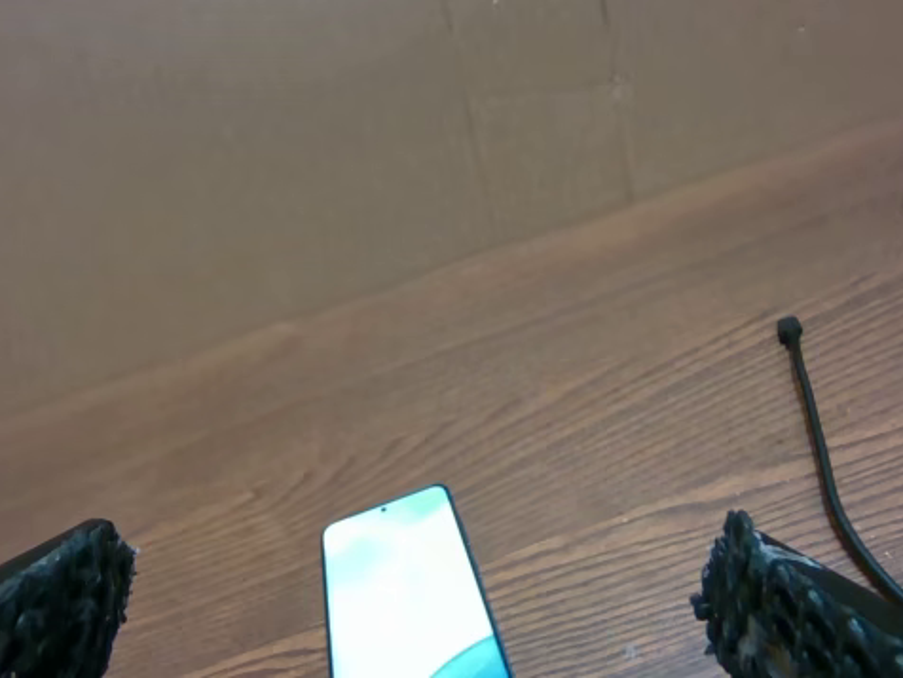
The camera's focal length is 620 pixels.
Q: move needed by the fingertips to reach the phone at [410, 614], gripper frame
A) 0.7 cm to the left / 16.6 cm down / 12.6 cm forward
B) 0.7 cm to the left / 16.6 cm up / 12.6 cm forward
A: A)
